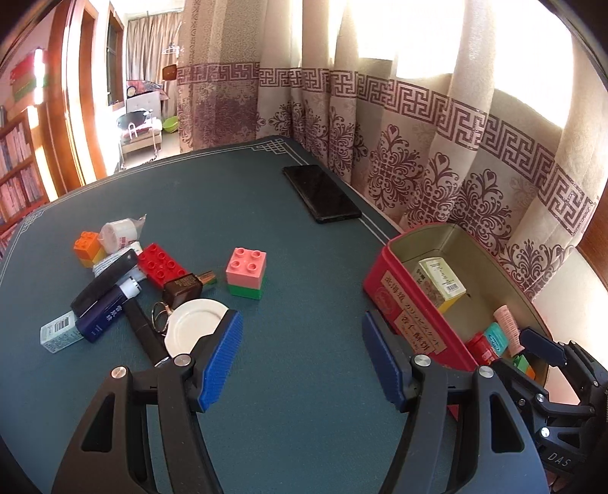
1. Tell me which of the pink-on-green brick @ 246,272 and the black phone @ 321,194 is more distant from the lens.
That would be the black phone.
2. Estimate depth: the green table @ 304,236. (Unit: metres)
Around 0.307m.
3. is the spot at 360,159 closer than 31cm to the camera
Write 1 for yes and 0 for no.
0
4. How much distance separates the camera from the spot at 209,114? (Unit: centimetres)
Maybe 44.1cm.
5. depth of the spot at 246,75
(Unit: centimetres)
Approximately 42.3cm.
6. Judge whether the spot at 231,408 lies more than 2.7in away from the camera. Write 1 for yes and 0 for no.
1
